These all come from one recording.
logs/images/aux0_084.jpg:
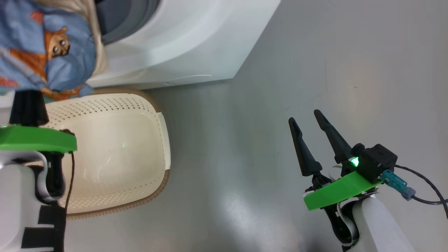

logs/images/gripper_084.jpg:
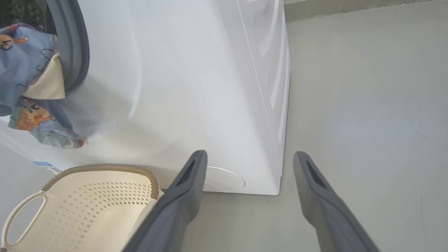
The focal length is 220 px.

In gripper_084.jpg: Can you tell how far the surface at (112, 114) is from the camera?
31.7 centimeters
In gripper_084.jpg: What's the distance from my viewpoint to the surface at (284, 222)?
37.9 centimeters
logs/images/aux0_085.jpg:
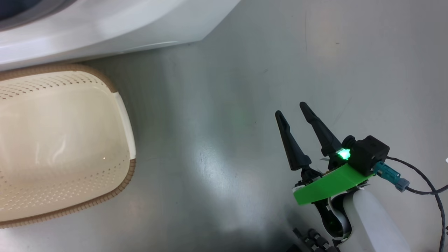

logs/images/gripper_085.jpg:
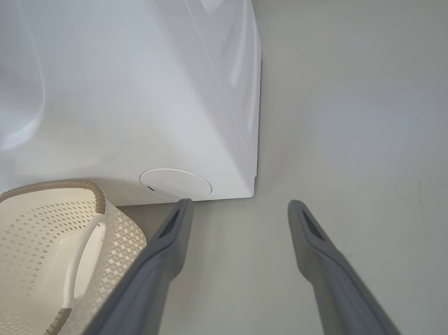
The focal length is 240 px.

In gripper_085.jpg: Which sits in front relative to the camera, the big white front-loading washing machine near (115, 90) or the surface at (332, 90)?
the big white front-loading washing machine near (115, 90)
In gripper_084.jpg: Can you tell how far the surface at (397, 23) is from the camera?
59.5 centimeters
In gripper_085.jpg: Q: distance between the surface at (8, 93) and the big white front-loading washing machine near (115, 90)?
13.8 centimeters
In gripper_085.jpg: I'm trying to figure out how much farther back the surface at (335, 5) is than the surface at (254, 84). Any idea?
12.2 centimeters
